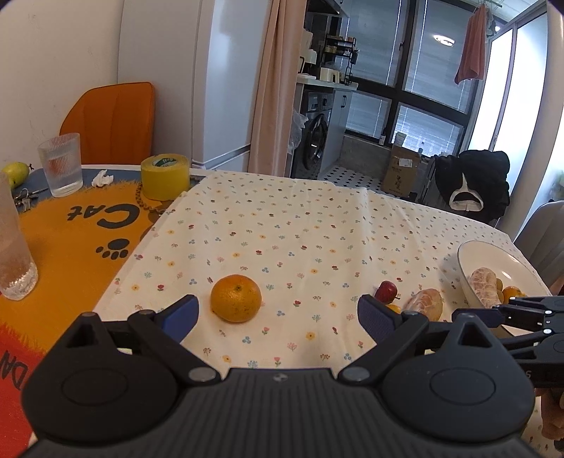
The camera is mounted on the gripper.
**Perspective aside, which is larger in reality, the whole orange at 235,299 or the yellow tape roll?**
the yellow tape roll

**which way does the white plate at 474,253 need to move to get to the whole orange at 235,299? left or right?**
left

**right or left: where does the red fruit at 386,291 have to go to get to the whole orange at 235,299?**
left

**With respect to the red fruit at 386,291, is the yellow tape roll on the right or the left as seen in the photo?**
left

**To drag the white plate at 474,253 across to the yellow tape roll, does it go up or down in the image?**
up

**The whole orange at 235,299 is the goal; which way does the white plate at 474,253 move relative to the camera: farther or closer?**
closer

